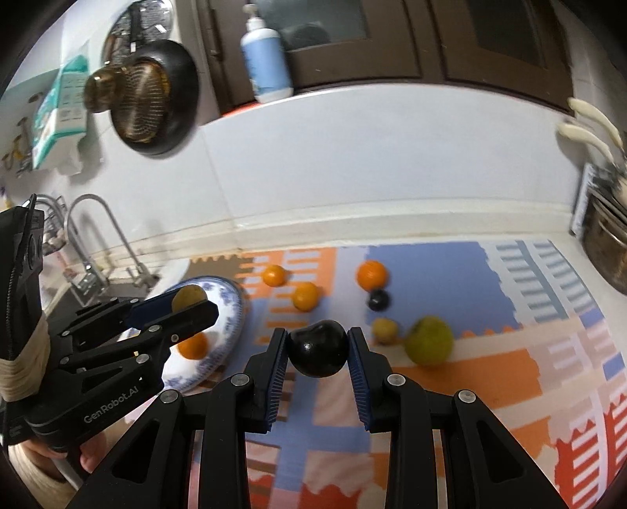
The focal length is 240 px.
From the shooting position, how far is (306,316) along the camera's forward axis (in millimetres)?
289

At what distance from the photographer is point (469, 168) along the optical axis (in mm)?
302

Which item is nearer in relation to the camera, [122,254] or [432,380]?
[432,380]

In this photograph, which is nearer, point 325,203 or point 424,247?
point 424,247

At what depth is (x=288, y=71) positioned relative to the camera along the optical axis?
27.3 centimetres

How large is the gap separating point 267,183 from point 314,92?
0.540 feet

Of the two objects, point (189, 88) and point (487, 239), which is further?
point (487, 239)

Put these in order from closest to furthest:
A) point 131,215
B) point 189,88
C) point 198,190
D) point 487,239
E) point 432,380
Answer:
1. point 432,380
2. point 189,88
3. point 487,239
4. point 198,190
5. point 131,215

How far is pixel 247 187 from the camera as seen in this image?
0.380 meters

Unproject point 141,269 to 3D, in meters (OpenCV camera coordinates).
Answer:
(-0.377, 0.001, 0.416)

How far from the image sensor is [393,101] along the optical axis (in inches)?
10.34

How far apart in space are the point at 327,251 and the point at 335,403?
240mm

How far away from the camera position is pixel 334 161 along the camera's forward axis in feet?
1.102

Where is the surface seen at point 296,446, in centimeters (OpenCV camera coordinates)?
(-1.8, 15.4, 16.8)

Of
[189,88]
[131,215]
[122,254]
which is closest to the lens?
[189,88]

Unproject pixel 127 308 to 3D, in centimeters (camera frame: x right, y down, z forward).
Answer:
(-13.0, 2.7, 12.7)

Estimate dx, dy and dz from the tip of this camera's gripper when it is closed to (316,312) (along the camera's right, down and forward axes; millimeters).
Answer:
(-2, 16, 163)

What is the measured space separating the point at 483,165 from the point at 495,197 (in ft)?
0.213

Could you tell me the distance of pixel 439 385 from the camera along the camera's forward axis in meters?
0.186

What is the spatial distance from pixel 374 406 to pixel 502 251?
0.369m

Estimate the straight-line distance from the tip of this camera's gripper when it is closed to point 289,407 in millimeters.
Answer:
121

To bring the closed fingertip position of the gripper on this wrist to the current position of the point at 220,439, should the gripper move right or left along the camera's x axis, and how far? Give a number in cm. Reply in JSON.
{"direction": "left", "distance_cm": 2.7}

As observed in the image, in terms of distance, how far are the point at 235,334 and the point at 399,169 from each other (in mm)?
323

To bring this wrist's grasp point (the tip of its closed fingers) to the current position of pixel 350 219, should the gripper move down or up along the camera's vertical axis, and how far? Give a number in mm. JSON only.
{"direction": "up", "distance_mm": 117}

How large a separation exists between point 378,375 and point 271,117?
0.354 meters

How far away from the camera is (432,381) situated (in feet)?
0.630

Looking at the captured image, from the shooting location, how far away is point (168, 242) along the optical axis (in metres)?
0.468
